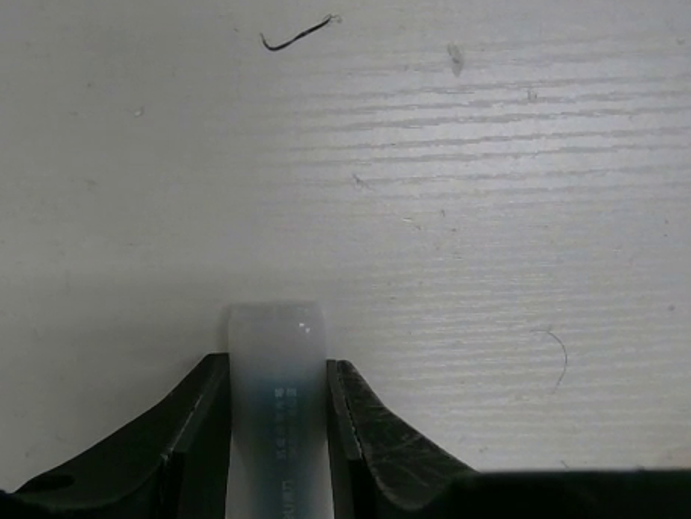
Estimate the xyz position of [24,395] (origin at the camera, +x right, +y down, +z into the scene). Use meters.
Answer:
(-0.084, 0.035, 0.146)

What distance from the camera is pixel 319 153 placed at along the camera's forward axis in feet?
0.485

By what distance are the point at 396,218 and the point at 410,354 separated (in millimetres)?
34

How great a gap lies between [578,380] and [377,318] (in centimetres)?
5.3

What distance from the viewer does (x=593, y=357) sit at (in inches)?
5.96

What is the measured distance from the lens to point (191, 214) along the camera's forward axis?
147 mm

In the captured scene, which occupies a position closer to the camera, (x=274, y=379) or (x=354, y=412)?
(x=354, y=412)

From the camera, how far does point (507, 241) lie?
5.90 inches

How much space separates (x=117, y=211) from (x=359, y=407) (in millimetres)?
83

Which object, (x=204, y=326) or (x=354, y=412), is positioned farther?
(x=204, y=326)

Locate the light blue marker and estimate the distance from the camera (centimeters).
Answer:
(278, 433), 13.7 centimeters

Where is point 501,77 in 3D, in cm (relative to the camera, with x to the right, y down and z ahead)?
(3.7, -4.4, 14.9)

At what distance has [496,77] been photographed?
14.9 cm

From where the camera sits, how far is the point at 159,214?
0.481ft

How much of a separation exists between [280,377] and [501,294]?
0.192 feet

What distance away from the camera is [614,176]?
0.495 feet

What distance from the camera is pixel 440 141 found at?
0.149m

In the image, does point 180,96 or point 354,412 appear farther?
point 180,96
